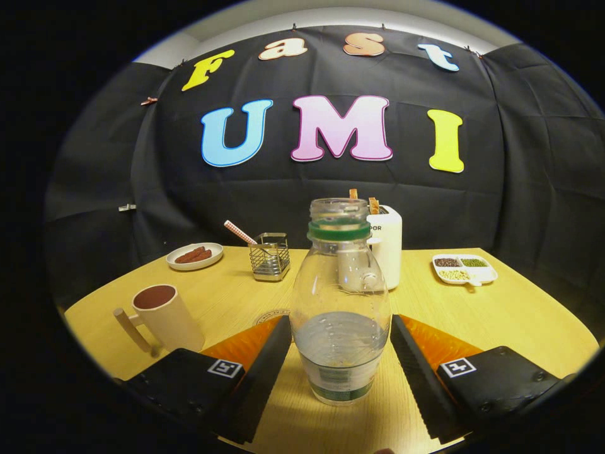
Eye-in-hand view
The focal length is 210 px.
Prompt: Estimate the distance that separates point (209, 335) and point (294, 179). In inches, please. Roughly is fine. Just the number.
Response: 23

Prompt: Estimate the distance that separates point (466, 294) and point (308, 321). In inches, please. Roughly is fine. Just the number.
Response: 14

Prompt: Estimate the distance that separates point (188, 170) and point (201, 258). In inches, please. Roughly is fine. Just the number.
Response: 19

Prompt: depth check: point (466, 294) vs point (308, 321), which is farther
Response: point (466, 294)

Prompt: Report the depth difference of point (188, 170) with respect to point (341, 129). In inches, please. Roughly is fine. Just the number.
Response: 7

Prompt: distance from camera to point (294, 179), in inches? Roughly is fine. Just the number.
Response: 27

Prompt: How much depth separates point (209, 335) from point (201, 258), in inches? Roughly is fine. Just the number.
Response: 13

